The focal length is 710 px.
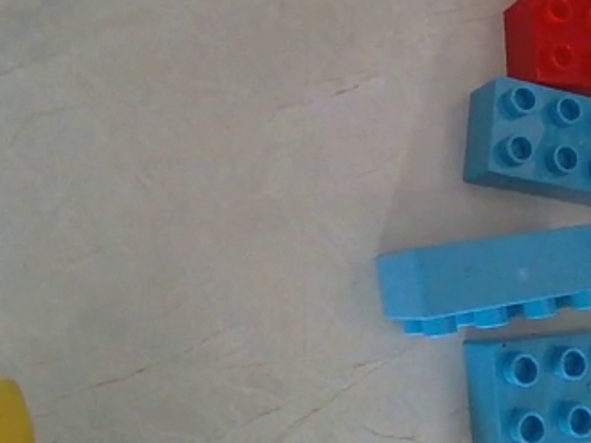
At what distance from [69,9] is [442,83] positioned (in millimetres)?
118

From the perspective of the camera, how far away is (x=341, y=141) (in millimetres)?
221

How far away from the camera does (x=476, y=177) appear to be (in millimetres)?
218

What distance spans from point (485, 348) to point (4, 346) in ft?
0.428

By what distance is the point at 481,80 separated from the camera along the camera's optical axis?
233 mm

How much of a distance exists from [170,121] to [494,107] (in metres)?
0.098

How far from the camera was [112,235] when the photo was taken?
0.670ft

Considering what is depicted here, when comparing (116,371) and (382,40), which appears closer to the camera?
(116,371)

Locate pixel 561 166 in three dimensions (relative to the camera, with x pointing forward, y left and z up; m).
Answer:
(0.208, -0.081, 0.016)

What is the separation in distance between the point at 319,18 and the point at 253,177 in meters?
0.057

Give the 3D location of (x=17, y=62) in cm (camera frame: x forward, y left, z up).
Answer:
(20.4, 7.8, 4.5)

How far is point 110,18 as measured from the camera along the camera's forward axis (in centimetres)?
21.1

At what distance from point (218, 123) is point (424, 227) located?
7.1 cm

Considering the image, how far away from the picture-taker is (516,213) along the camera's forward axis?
23.0 cm

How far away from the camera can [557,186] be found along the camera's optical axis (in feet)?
0.699

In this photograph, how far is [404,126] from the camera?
0.225 metres

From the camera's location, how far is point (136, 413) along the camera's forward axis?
0.658ft

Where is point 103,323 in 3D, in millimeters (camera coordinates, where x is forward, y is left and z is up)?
(201, 51, -27)

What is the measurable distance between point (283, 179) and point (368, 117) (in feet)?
0.112

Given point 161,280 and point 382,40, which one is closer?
point 161,280

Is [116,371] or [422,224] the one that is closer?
[116,371]
